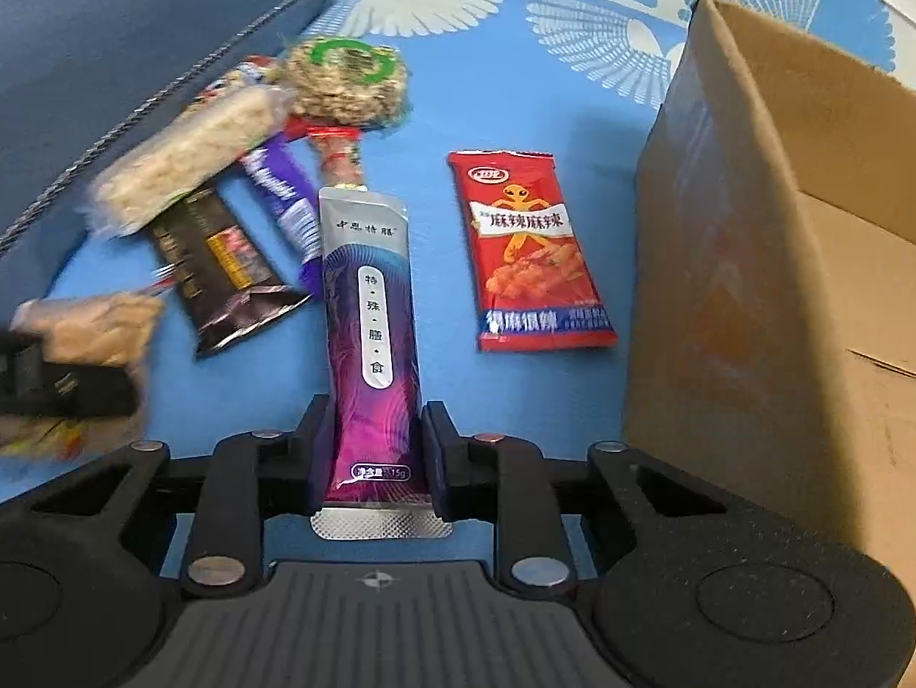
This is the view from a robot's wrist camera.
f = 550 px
Operator: If this photo were rotated 180 degrees, which would then sit nearer the top edge, the purple sachet at 374,334 or the pale cereal bar at 187,157?
Robot: the purple sachet
Operator: Cutting the print down the middle and keeping only the right piece, would you still have most of the dark brown bar at 223,268?
Robot: no
Operator: In the camera's view, should the gripper head right or left to get from the pale cereal bar at 187,157 to the purple sachet at 374,334?
Robot: right
Operator: If this photo were rotated a quarter turn anticlockwise, which part would the pale cereal bar at 187,157 end up in, top or bottom?
Robot: bottom
Operator: Zoomed in at the bottom of this image and scrolling up, which of the pale cereal bar at 187,157 or the dark brown bar at 223,268 comes into view first?
Robot: the dark brown bar
